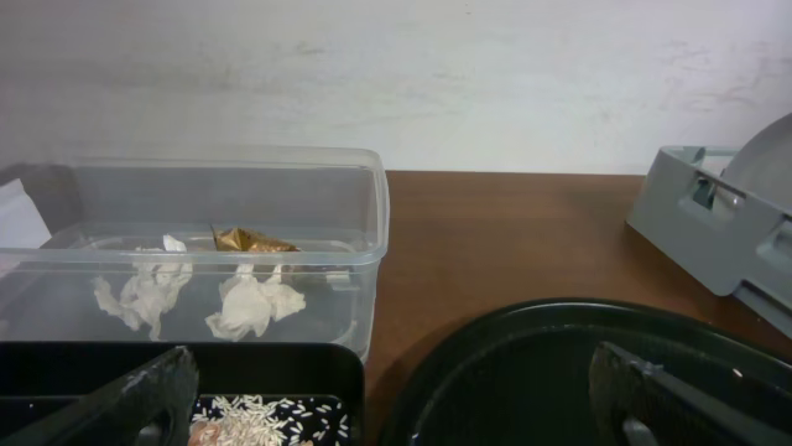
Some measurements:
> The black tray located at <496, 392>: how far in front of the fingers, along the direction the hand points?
Around 5.2 in forward.
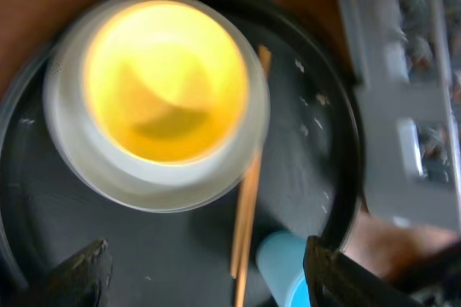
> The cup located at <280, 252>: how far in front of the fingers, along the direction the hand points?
Around 5.3 in forward.
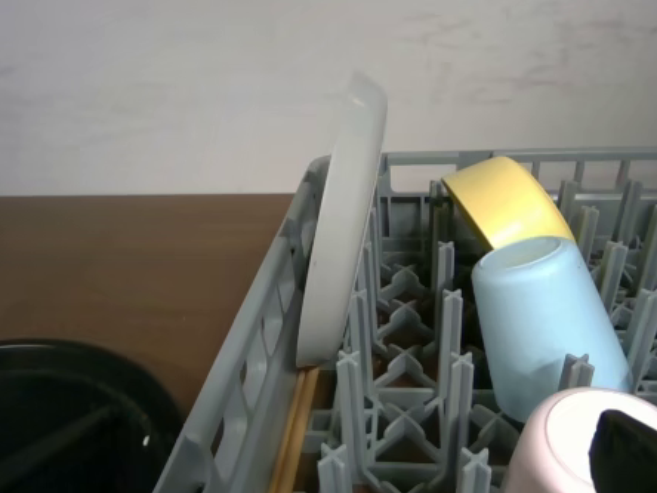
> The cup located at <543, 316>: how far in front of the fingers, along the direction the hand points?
Around 5.5 in forward.
